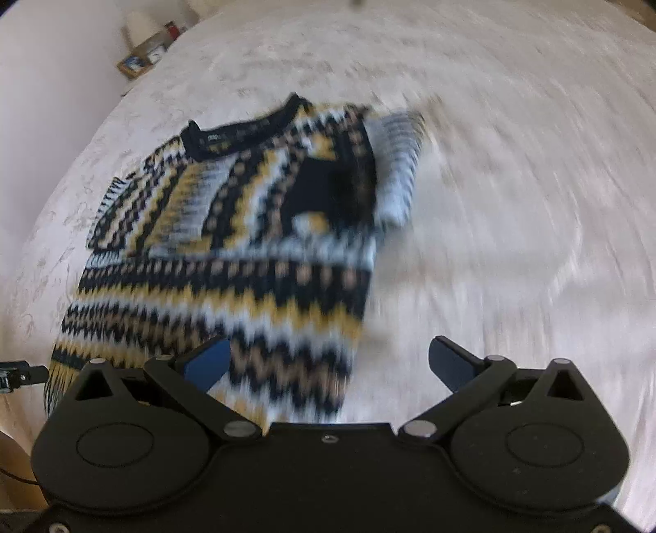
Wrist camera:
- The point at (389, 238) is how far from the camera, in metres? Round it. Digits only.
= 0.20
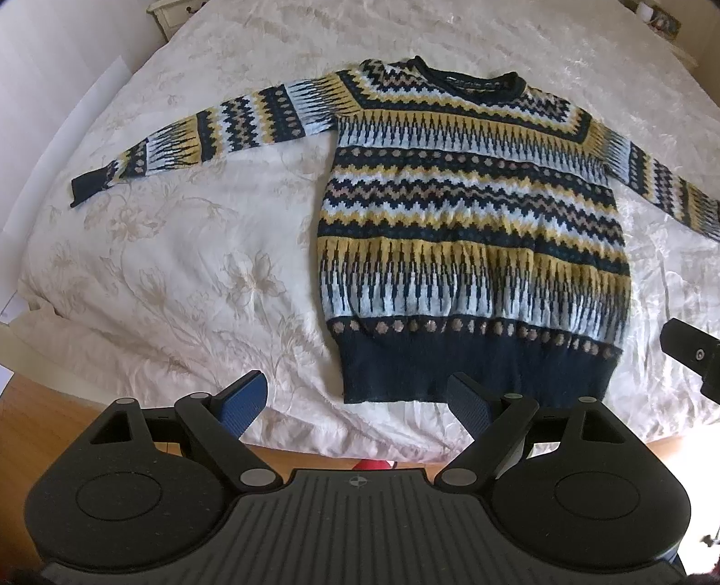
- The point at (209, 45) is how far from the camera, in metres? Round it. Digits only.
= 0.53
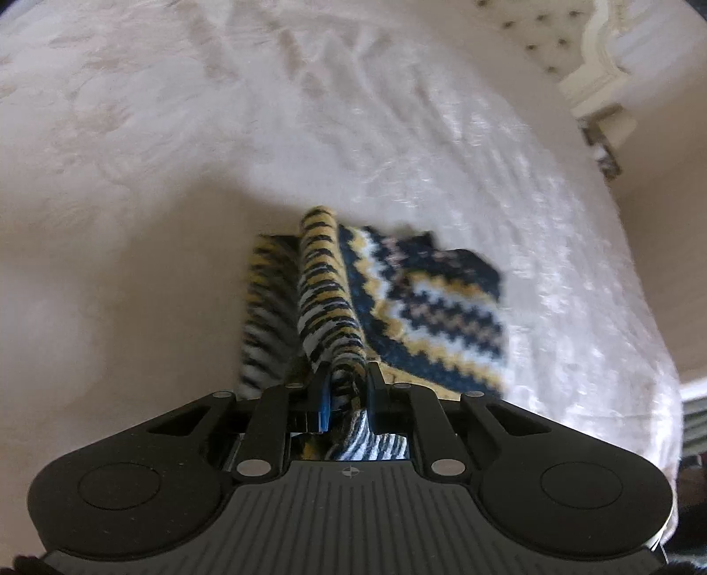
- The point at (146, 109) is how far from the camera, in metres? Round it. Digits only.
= 0.21
